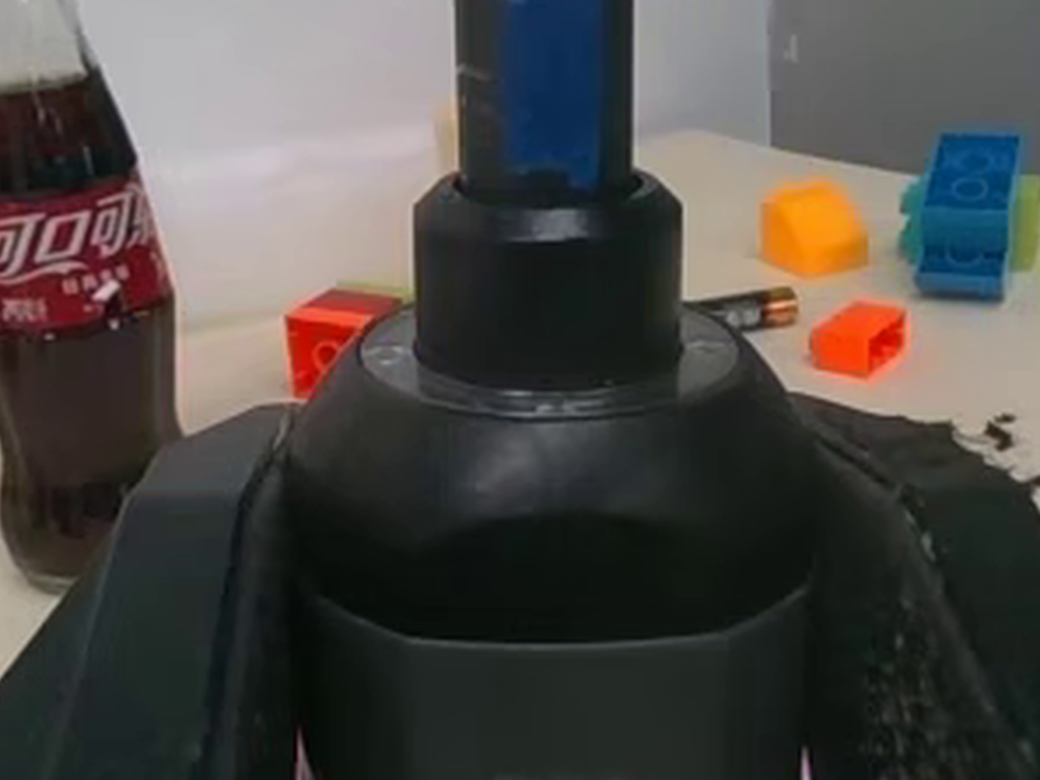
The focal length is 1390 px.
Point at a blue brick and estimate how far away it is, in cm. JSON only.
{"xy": [975, 166], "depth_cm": 52.4}
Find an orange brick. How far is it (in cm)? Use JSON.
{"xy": [814, 229], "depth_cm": 55.3}
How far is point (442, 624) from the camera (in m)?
0.079
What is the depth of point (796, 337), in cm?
49.3
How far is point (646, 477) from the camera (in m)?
0.078
